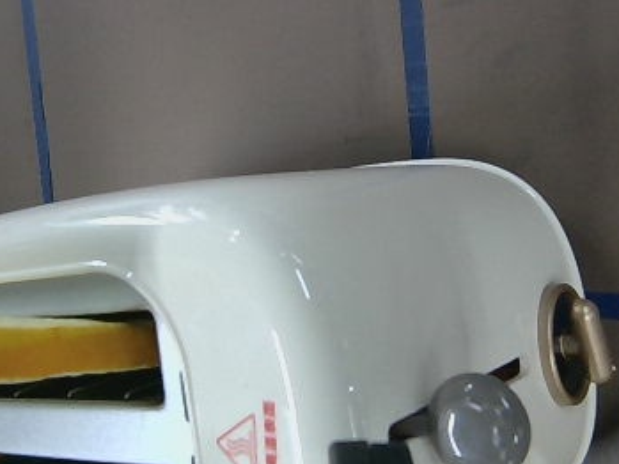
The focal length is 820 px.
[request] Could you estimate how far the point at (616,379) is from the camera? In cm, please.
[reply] about 31.1 cm
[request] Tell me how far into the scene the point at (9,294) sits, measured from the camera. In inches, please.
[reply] about 9.8 in
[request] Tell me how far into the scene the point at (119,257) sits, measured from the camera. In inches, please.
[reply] about 8.4 in
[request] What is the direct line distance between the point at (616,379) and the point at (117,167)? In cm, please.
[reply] about 27.2 cm
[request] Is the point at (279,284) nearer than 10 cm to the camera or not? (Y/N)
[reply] N
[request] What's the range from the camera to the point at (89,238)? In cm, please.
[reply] about 22.0 cm
